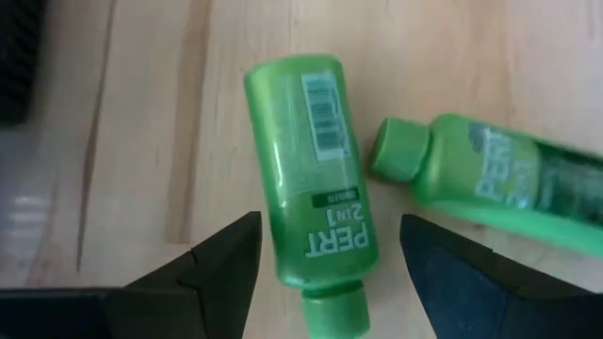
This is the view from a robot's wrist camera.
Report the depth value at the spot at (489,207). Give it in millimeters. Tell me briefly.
Somewhere near 103mm.
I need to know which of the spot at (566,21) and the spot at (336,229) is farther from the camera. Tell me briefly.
The spot at (566,21), by depth.
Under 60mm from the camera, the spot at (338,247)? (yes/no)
no
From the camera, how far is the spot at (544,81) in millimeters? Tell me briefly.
The depth is 133mm.
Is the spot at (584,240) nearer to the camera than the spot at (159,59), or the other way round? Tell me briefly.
That would be the spot at (584,240).
